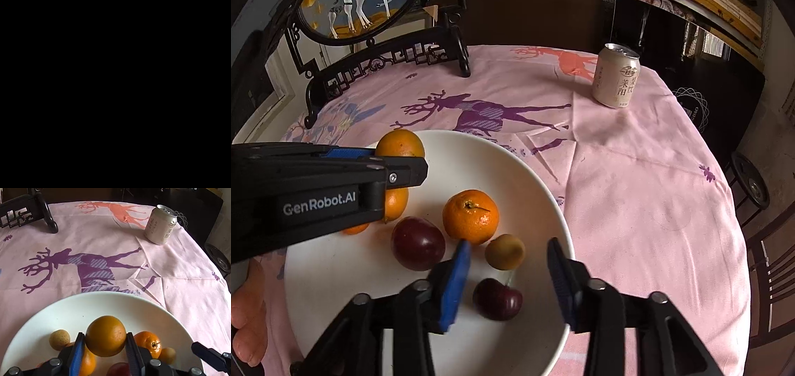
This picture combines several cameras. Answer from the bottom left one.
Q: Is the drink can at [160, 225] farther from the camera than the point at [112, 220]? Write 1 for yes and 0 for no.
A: 0
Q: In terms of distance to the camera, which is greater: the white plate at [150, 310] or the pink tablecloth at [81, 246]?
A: The pink tablecloth
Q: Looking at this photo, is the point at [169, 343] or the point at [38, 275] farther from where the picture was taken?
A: The point at [38, 275]
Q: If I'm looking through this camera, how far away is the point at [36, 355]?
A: 5.0 in
